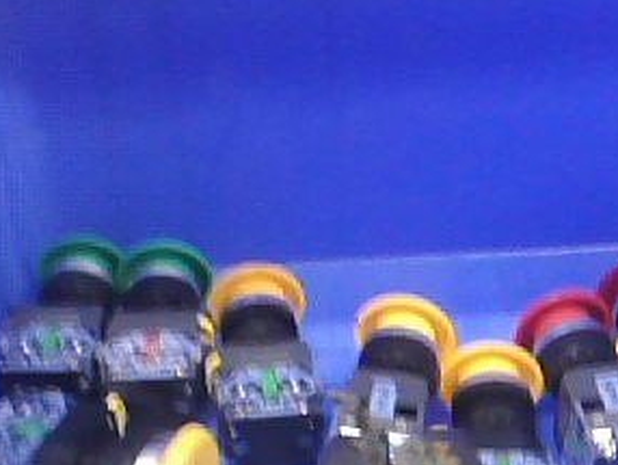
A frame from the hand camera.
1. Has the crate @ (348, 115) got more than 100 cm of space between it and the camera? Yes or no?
No.
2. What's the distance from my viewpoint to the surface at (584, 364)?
The surface at (584, 364) sits about 36.3 cm away.
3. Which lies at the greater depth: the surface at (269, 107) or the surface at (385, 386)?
The surface at (269, 107), I'd say.
